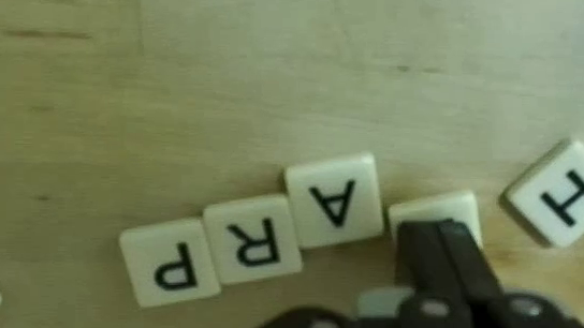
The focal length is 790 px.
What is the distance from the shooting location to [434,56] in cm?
15.9

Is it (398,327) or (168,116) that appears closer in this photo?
(398,327)

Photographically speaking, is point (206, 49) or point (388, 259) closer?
point (206, 49)

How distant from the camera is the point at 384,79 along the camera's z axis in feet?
0.527

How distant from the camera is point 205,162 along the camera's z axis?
0.544 ft

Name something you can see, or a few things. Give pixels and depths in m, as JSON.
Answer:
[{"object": "cream letter tile", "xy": [434, 208], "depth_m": 0.170}]

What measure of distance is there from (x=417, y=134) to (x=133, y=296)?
0.073 meters

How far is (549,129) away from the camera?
16.6cm

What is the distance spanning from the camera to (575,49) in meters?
0.160

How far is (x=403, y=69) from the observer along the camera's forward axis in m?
0.160

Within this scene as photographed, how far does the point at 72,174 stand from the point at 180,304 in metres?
0.039

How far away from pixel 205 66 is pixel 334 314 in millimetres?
61

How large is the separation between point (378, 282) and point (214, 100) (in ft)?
0.187

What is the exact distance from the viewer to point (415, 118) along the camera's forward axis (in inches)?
6.47

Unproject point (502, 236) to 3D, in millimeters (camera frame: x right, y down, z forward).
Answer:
(47, 16, 176)

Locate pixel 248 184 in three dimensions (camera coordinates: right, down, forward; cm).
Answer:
(-0.9, 0.5, 16.9)

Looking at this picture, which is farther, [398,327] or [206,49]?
[206,49]

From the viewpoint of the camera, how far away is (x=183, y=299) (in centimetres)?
17.4
